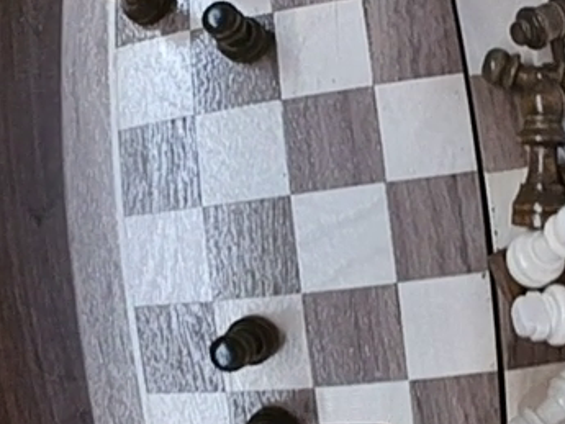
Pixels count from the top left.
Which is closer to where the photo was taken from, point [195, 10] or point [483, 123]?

point [483, 123]

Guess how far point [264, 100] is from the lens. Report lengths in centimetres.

17.6 centimetres

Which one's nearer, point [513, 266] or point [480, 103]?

point [513, 266]

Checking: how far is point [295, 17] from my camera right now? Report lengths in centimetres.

17.5 centimetres

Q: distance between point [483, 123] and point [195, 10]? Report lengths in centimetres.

10.4 centimetres

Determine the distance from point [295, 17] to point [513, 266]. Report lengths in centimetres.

10.4 centimetres

